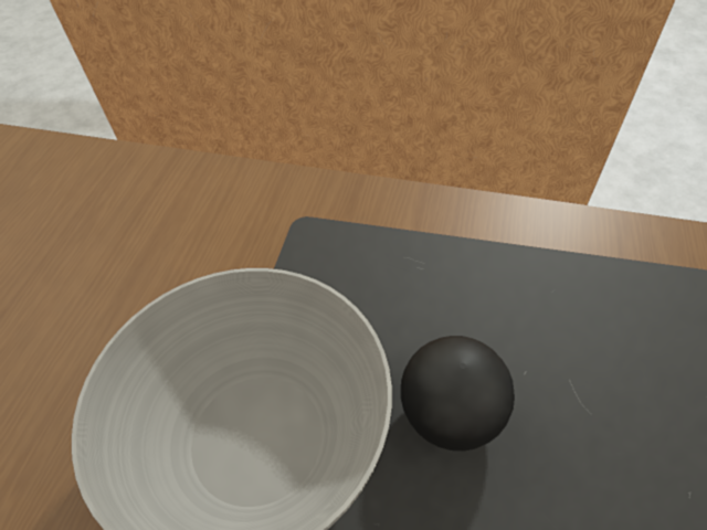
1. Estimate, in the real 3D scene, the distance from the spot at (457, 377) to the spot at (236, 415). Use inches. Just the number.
4.9
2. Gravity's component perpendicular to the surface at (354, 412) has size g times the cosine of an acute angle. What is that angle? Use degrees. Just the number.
51
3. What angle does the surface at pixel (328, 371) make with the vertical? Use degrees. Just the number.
42
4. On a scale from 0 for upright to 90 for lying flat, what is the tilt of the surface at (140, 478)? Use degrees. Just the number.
38
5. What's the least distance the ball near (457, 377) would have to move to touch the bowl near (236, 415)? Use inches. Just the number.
0.5
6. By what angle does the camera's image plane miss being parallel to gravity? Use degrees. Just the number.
52
